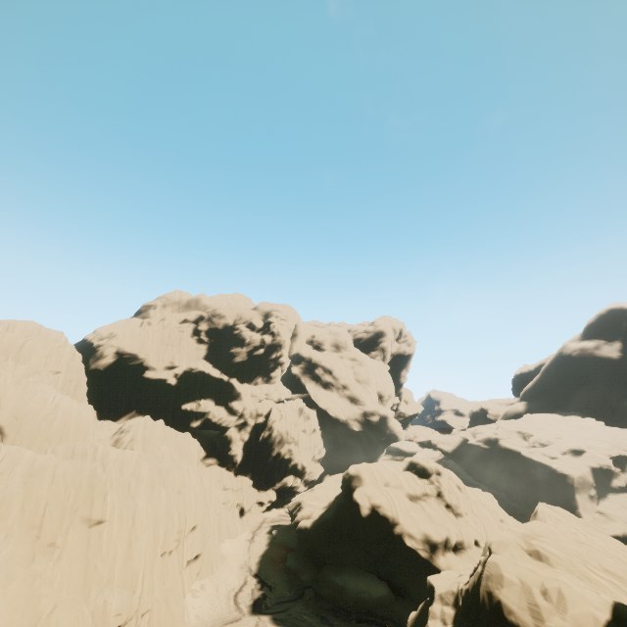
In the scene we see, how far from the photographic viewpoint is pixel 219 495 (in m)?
42.9

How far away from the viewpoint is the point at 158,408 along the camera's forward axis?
5284 centimetres

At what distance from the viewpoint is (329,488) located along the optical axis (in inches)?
1656

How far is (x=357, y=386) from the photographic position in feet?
255

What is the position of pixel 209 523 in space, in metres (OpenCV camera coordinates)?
(-11.83, 23.82, 35.53)

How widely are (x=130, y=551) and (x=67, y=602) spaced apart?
6821 millimetres

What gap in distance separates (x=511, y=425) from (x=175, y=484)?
208 ft

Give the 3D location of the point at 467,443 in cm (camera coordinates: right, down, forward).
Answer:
(3136, 2638, 6372)

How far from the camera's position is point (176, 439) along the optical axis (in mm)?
46969

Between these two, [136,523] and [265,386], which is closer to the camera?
[136,523]

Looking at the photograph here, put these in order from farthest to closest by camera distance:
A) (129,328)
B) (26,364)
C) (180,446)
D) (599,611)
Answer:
(129,328)
(180,446)
(26,364)
(599,611)

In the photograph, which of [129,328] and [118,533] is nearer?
[118,533]

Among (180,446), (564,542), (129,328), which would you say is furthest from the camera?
(129,328)

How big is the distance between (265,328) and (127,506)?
136 ft

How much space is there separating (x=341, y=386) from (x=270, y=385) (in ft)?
75.7

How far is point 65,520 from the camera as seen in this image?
841 inches

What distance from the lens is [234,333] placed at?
6334 centimetres

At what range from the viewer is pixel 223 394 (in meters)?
56.6

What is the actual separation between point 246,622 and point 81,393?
37533 millimetres

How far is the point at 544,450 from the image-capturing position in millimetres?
54562

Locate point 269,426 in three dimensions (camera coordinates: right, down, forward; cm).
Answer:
(-745, 1934, 5359)

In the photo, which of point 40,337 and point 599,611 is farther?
point 40,337

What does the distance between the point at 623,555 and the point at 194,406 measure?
52407 millimetres
